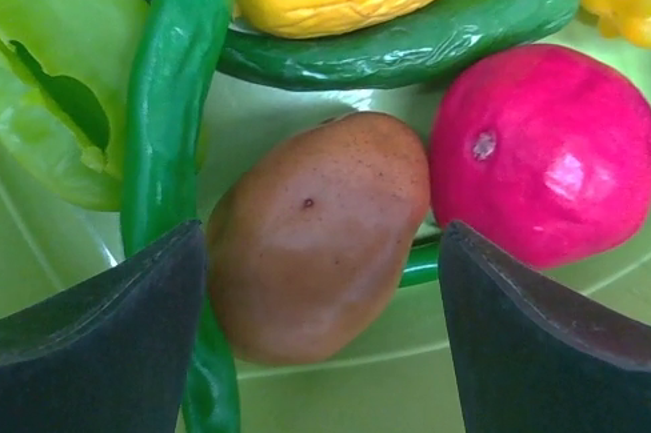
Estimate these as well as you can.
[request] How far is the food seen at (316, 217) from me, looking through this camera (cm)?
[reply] 15.9 centimetres.
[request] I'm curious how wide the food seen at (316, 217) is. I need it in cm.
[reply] 7.9 centimetres.
